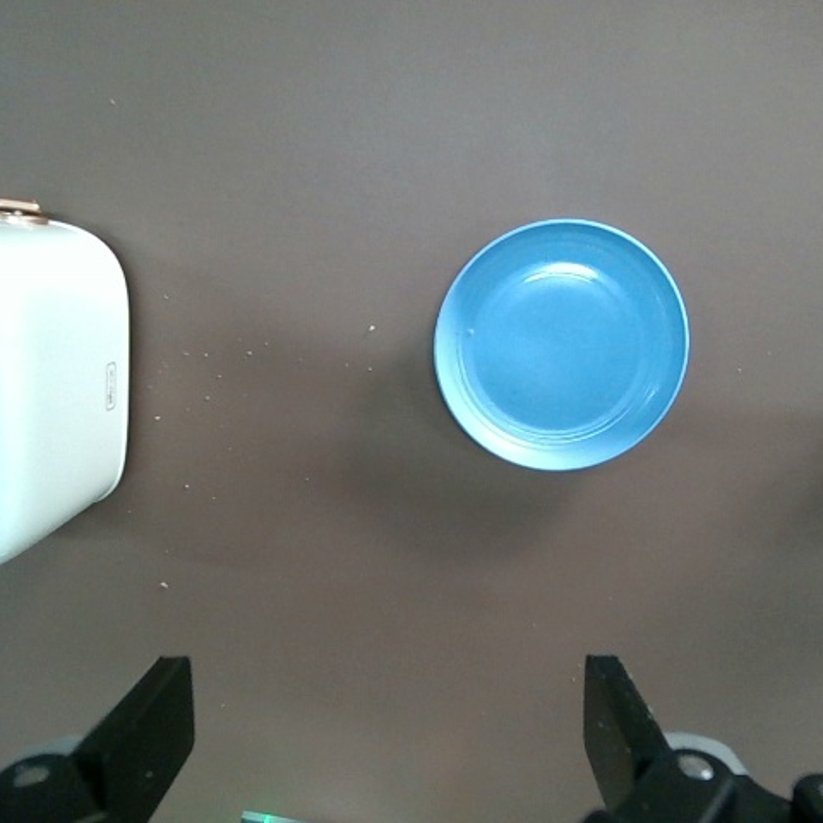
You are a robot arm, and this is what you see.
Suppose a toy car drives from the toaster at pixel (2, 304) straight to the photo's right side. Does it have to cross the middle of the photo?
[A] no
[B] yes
B
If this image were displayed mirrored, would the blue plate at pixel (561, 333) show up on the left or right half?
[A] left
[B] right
A
